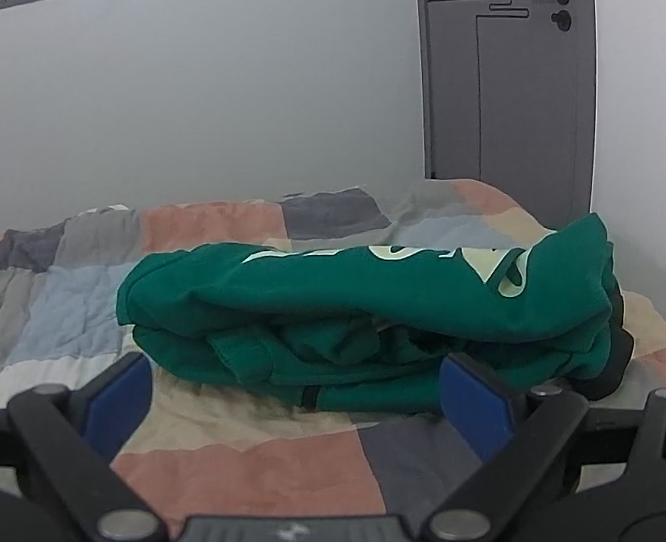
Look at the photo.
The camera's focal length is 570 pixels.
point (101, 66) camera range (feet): 5.5
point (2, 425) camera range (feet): 0.3
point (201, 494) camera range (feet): 1.2
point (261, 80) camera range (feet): 6.0
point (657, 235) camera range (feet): 3.4
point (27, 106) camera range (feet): 5.4
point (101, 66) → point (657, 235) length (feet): 5.5
